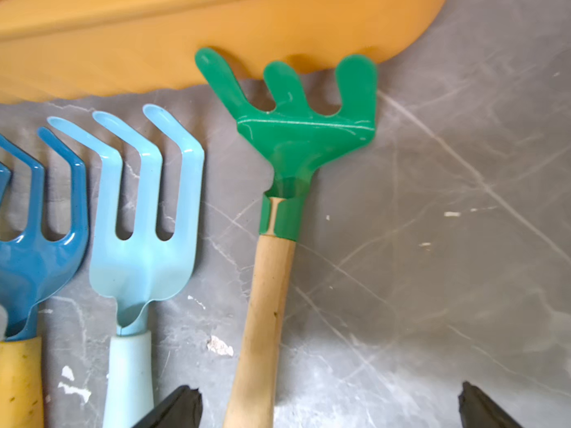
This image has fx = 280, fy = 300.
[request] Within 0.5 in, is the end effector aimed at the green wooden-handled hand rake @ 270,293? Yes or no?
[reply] no
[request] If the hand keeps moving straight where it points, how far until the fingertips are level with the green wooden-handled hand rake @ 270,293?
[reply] approx. 1.6 in
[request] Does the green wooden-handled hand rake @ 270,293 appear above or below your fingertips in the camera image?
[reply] above
